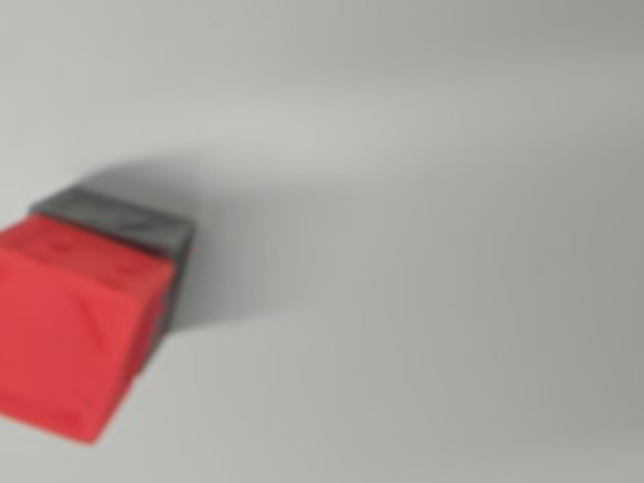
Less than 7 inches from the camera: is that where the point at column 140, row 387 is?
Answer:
No.
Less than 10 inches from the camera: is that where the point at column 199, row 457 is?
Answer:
No.
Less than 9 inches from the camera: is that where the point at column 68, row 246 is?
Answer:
No.
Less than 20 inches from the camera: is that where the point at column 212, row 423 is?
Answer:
Yes.
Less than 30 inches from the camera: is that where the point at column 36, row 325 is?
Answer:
Yes.
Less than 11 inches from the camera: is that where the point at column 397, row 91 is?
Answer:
No.
